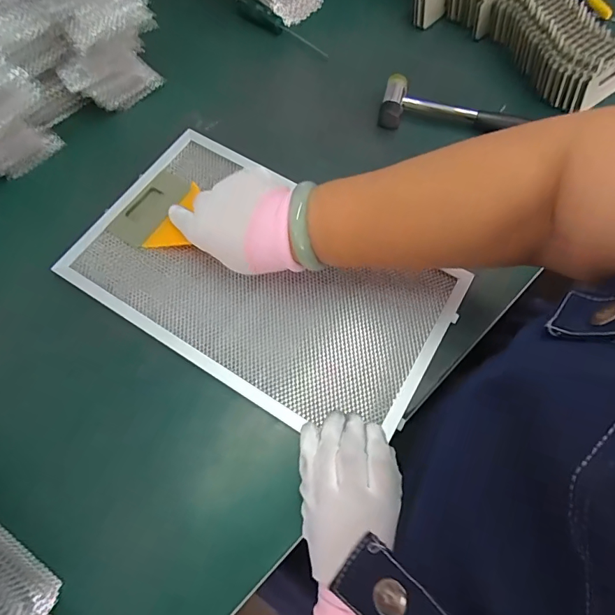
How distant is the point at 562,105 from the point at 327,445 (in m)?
0.454

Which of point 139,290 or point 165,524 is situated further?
point 139,290

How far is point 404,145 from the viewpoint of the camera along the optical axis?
1.691ft

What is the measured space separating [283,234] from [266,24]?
344 millimetres

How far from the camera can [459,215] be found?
0.921ft

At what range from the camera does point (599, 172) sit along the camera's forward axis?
0.749ft

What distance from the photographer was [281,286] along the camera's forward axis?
0.400 m

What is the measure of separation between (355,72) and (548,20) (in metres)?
0.216

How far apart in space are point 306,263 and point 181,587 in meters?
0.265

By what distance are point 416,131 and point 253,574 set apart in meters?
0.470

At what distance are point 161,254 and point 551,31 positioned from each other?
1.567 feet

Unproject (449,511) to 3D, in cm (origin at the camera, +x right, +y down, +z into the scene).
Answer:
(7.7, 11.1, 23.6)

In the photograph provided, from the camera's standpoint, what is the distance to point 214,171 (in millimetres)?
455

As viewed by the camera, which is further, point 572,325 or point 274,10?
point 274,10

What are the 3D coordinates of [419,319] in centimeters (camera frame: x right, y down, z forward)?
(10.2, 1.1, 39.5)

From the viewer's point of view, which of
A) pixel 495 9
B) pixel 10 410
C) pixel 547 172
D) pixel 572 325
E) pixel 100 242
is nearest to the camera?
pixel 572 325

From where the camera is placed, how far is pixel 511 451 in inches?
8.82

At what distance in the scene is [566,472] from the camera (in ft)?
0.642

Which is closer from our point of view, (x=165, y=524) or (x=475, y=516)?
(x=475, y=516)

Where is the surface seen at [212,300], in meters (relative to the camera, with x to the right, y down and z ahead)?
(-0.088, -0.007, 0.397)

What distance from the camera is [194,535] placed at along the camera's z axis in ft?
1.122

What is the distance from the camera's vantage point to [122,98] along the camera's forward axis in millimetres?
476

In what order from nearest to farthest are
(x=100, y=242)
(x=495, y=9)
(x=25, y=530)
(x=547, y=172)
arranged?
(x=547, y=172)
(x=25, y=530)
(x=100, y=242)
(x=495, y=9)
